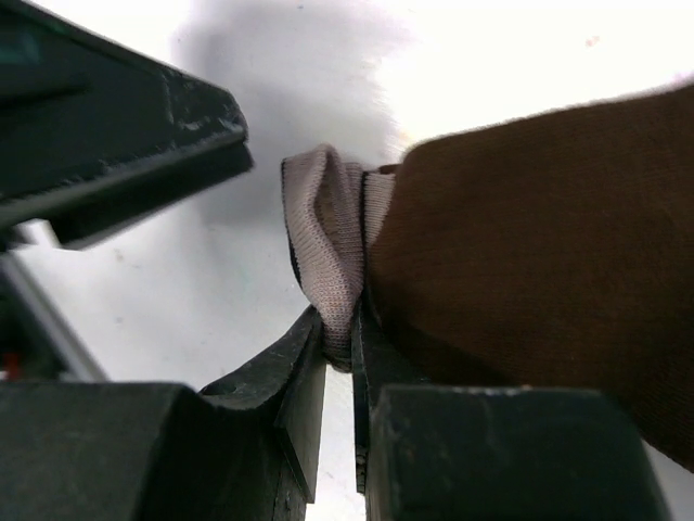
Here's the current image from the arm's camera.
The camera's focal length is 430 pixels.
The spot at (640,147) appears at a camera distance of 101 mm.
In this image, the depth of the spot at (544,240) is roughly 111 mm.
Along the optical axis, the spot at (99,245) is offset behind the spot at (326,240) by 145 mm.
